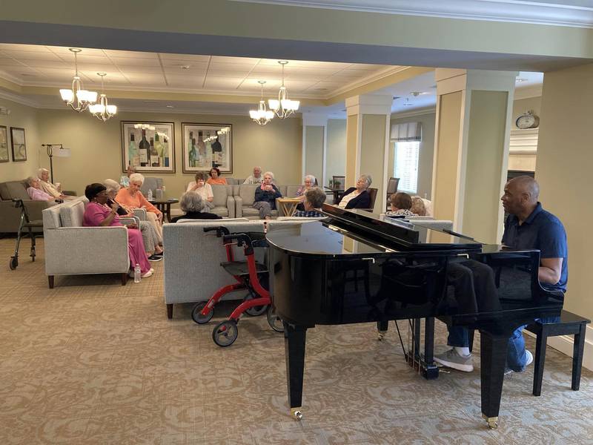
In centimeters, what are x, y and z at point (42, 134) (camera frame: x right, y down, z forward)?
(-570, -197, 1038)

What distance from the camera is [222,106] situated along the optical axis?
10.2 m

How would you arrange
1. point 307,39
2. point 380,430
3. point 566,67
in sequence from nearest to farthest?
point 380,430 < point 307,39 < point 566,67

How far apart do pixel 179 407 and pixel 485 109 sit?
4.13 m

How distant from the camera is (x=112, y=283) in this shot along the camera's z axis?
5105 mm

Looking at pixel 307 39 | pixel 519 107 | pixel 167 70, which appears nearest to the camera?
pixel 307 39

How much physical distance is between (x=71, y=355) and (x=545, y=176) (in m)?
3.89

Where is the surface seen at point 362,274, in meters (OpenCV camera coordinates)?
(0.33, 0.26, 2.31)

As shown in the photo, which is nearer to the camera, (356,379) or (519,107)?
(356,379)

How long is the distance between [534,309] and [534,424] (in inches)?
26.2

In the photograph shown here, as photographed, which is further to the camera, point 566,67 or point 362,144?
point 362,144

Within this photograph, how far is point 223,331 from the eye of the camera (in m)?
3.53

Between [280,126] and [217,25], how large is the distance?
29.4 ft

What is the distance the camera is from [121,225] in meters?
5.39

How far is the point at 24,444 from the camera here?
2336mm

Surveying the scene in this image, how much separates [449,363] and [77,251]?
3769mm

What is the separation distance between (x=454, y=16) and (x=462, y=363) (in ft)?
7.79

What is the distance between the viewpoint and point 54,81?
7.98 metres

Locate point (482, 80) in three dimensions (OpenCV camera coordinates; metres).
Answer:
(1.92, -1.47, 4.79)

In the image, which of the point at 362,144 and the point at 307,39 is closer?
the point at 307,39

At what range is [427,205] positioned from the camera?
207 inches

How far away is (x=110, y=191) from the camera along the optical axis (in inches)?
223

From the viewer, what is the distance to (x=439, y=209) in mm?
5273
